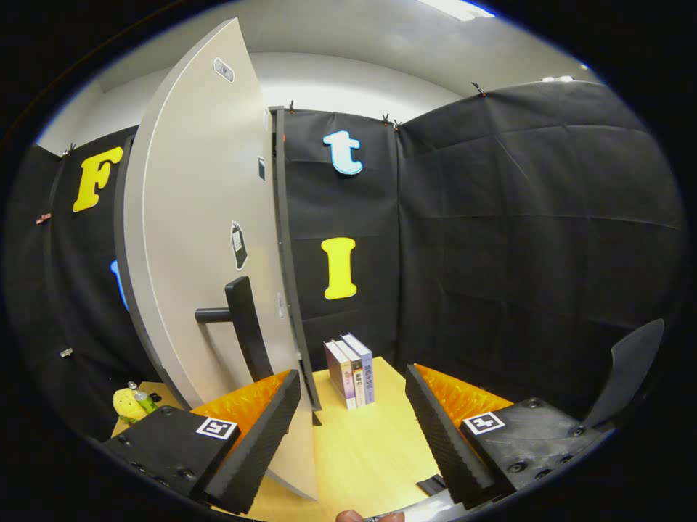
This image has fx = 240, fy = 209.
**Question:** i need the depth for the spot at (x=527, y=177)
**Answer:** Estimated at 54cm.

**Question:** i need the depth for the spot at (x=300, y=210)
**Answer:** Estimated at 96cm.

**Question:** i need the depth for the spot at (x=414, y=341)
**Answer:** Estimated at 115cm.

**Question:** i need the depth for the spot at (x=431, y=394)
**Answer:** Estimated at 10cm.

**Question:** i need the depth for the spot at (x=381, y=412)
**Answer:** Estimated at 57cm.

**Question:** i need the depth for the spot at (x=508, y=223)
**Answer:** Estimated at 64cm.

